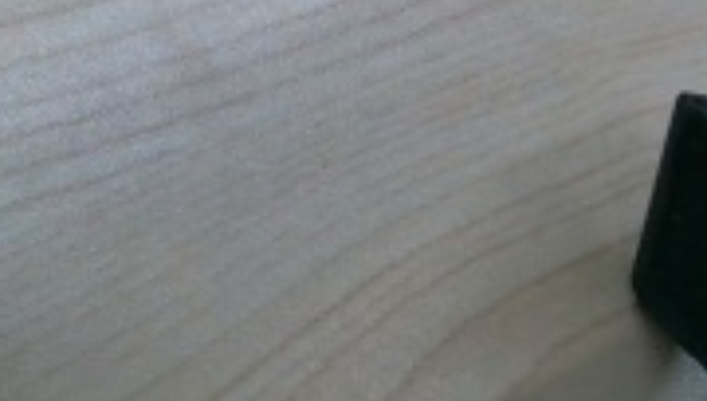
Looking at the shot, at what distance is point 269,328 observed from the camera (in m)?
0.095

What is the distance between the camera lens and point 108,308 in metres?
0.092

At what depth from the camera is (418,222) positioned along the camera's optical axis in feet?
0.338

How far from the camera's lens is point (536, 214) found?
0.350 ft

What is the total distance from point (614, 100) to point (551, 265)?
0.94 inches

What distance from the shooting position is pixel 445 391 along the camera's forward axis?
0.319ft

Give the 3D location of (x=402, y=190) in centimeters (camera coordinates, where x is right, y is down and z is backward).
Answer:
(0.5, -0.1, -10.4)

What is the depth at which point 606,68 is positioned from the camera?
11.6 centimetres

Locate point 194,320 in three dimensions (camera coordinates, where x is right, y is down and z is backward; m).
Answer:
(-0.018, 0.013, -0.094)

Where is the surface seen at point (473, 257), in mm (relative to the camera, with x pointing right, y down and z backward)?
(13, 6, -103)

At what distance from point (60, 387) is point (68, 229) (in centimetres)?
1.8

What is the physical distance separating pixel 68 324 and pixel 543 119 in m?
0.062

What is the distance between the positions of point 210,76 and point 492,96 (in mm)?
35

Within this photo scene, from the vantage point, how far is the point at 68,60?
101 mm

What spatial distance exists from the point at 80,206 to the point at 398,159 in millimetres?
38

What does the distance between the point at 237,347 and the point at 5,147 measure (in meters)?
0.036

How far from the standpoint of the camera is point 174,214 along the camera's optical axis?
3.83 inches

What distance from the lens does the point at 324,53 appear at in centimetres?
10.8
